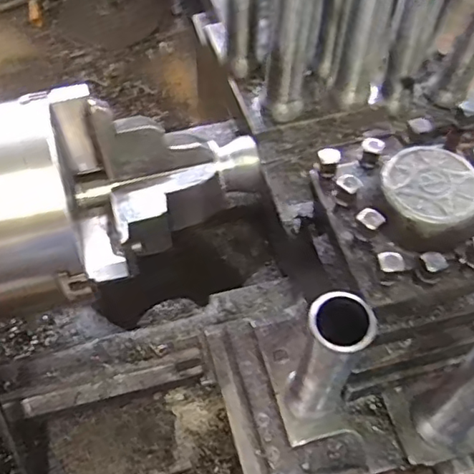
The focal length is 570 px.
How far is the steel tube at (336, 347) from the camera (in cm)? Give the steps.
Endpoints: (350, 292), (315, 420)
Actual size: about 12.3 cm
Apparent size = sqrt((350 - 315)^2 + (420 - 292)^2) = 133 px
Distance = focal length * actual size / apparent size = 570 * 12.3 / 133 = 52.7 cm
